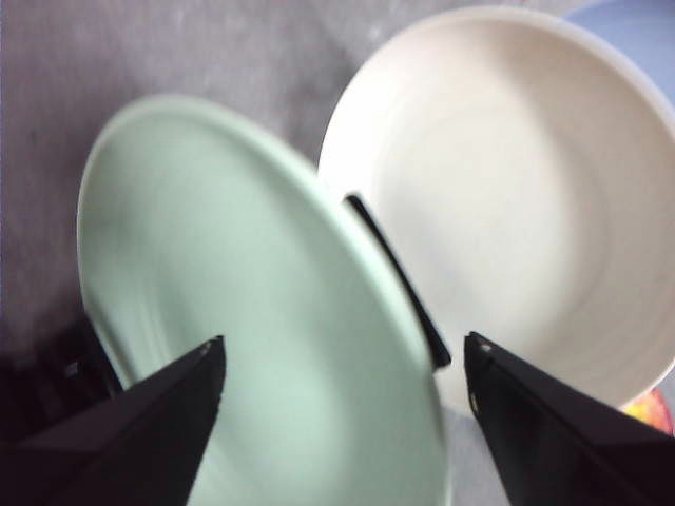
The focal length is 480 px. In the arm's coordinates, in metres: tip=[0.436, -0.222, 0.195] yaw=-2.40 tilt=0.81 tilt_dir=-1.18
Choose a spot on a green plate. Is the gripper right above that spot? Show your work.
Green plate: at (265, 348)
Going straight down, the gripper lands at: (289, 395)
Gap right in the picture ≈ -0.010 m
Gap up in the picture ≈ 0.017 m
Picture right, in the arm's axes = (cos(yaw), sin(yaw)) = (cos(-2.40), sin(-2.40)) = (-0.737, -0.675)
Picture up, in the arm's axes = (-sin(yaw), cos(yaw)) = (0.675, -0.737)
Move = gap right × picture right + gap up × picture up = -0.010 × (-0.737, -0.675) + 0.017 × (0.675, -0.737) = (0.019, -0.006) m
Goal = tip + move = (0.436, -0.222) + (0.019, -0.006) = (0.455, -0.228) m
Distance to move = √(0.019² + (-0.006)²) = 0.01992 m
Lined up (within 0.02 m)? 0.01992 < 0.02, so yes
